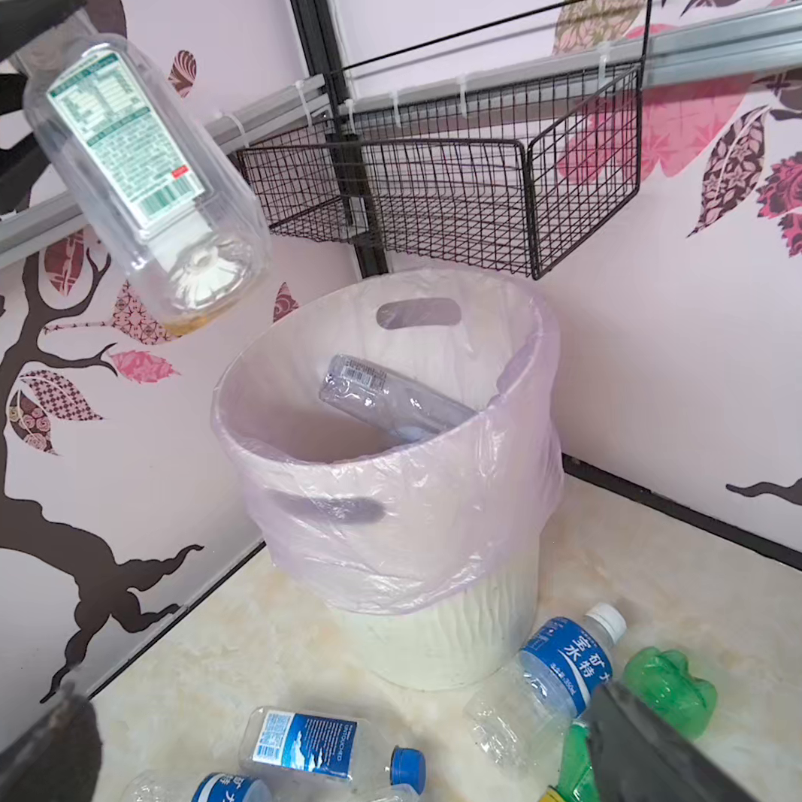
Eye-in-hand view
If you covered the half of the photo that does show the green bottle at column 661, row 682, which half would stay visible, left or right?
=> left
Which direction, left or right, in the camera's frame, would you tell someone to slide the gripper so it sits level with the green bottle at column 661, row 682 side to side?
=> right
